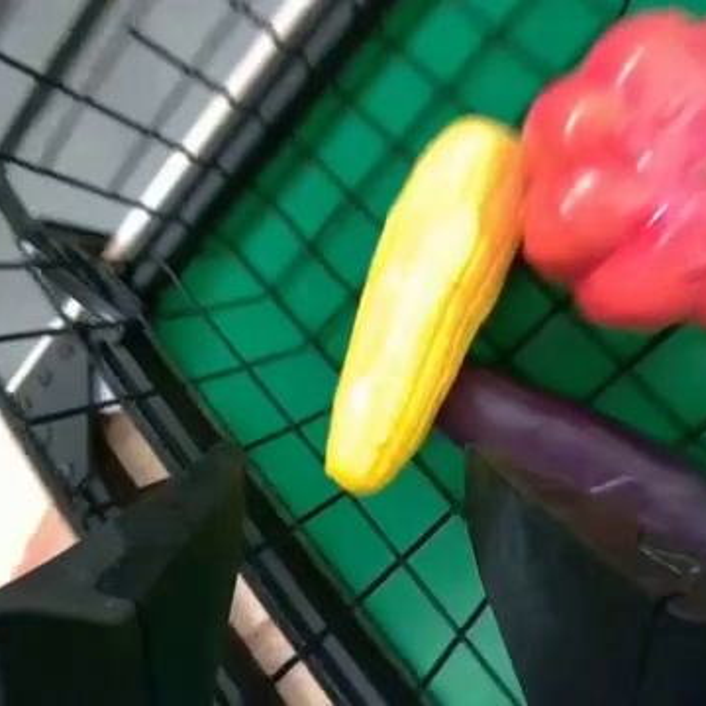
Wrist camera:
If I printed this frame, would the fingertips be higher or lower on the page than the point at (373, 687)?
higher
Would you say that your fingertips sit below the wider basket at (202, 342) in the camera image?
yes
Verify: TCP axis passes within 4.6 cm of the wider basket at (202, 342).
no
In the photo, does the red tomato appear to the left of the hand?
no
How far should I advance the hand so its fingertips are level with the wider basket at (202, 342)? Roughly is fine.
roughly 17 cm
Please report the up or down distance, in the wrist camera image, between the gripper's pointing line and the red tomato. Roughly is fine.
5 cm up
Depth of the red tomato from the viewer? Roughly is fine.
roughly 14 cm
